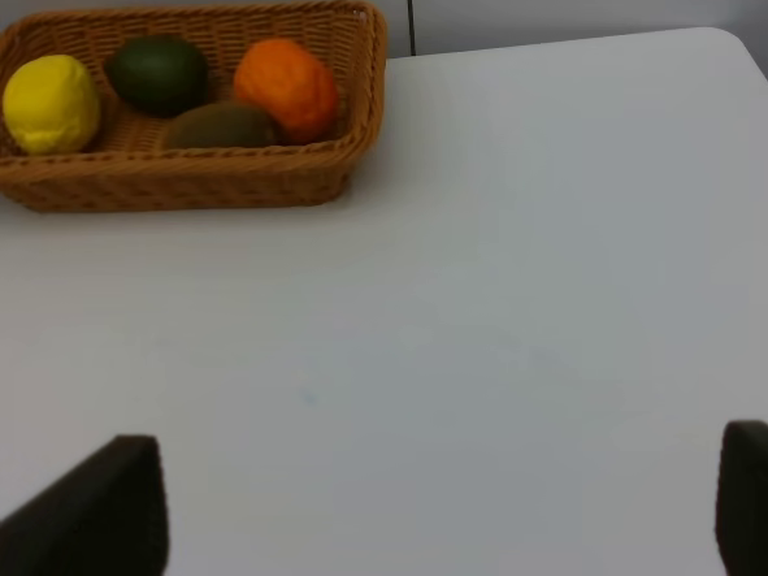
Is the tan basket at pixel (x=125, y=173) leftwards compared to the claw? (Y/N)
Y
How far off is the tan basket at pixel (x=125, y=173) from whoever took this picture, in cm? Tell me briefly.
Roughly 50.0 centimetres.
